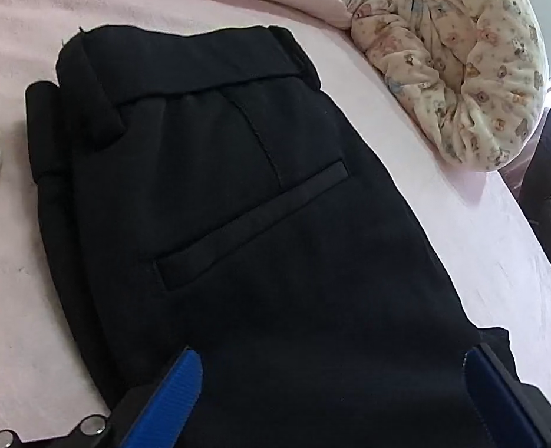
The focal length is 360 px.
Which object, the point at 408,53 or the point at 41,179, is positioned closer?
the point at 41,179

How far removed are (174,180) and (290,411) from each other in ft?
0.320

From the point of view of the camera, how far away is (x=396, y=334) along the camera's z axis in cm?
18.0

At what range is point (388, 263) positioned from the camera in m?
0.201

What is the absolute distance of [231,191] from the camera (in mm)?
145

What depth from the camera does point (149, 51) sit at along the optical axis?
13.7 centimetres

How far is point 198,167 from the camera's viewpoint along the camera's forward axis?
13.8 cm

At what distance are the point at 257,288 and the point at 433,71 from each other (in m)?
0.586

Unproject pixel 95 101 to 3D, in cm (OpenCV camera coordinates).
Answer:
(-6.6, -4.5, 11.4)

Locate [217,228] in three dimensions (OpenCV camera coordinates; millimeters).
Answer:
(-22, 1, 135)

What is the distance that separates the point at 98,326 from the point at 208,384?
0.043 meters

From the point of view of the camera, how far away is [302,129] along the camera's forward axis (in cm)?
18.7

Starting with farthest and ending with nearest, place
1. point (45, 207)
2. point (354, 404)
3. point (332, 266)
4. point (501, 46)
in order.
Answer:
point (501, 46) > point (332, 266) > point (354, 404) > point (45, 207)

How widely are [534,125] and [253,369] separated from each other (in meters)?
0.646

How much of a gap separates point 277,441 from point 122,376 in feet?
0.201

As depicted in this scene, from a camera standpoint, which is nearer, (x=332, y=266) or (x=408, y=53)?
(x=332, y=266)

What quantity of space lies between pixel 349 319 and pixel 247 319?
5.7 cm

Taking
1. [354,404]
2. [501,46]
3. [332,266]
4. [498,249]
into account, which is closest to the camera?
[354,404]

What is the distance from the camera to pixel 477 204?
2.007ft

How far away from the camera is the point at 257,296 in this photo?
0.457 ft

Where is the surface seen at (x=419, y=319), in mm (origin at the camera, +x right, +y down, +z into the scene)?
(84, 56, 195)

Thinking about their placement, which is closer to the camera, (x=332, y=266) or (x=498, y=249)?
(x=332, y=266)

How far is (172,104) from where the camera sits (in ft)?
0.455
